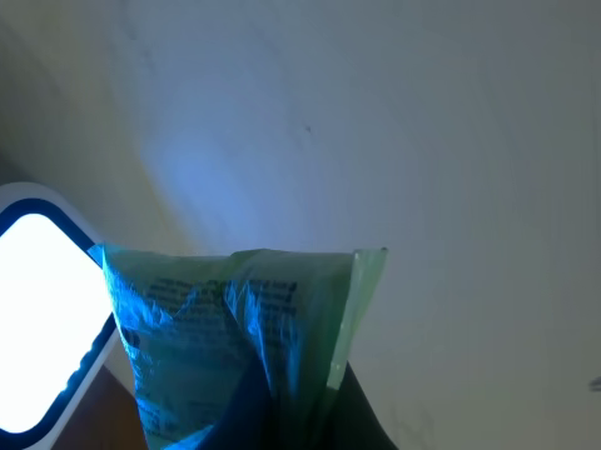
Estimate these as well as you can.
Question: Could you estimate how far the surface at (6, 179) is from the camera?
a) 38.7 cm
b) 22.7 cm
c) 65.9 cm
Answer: b

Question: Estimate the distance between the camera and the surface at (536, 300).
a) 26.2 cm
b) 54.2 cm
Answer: a

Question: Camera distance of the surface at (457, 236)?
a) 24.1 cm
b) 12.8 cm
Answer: a

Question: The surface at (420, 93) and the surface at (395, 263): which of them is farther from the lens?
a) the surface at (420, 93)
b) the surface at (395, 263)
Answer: b

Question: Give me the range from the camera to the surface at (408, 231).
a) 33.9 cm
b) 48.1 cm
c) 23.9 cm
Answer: c

